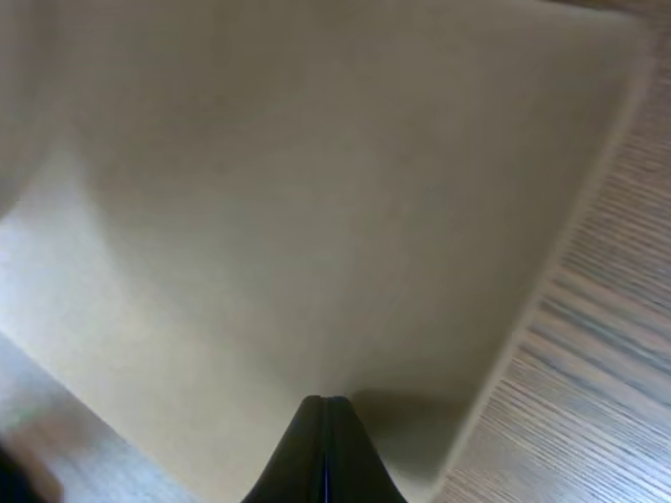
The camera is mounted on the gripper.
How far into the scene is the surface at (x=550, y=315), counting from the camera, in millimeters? 172 mm.
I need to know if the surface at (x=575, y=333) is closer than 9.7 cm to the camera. No.
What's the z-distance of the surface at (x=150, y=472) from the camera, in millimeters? 300 mm.
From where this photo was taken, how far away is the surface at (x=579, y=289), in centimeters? 16.6 cm.
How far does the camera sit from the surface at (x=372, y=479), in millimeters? 61 mm.
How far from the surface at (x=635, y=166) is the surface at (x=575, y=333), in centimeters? 6.2 cm.
